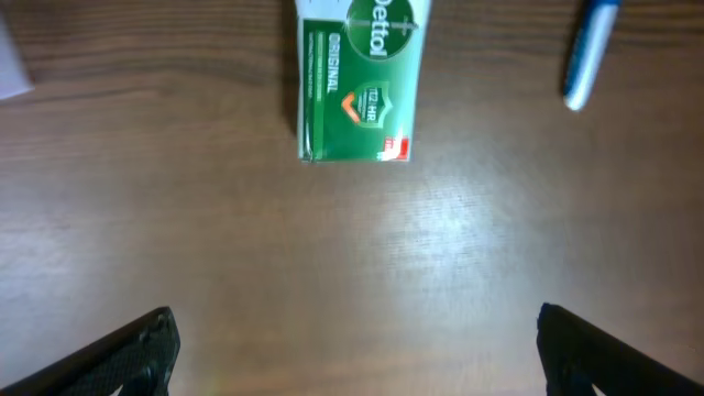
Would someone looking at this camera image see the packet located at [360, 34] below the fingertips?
No.
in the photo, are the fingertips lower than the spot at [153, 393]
No.
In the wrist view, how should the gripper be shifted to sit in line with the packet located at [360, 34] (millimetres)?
Shift it 4 millimetres right and 71 millimetres up.
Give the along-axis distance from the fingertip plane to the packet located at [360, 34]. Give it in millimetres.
Close to 89 millimetres.
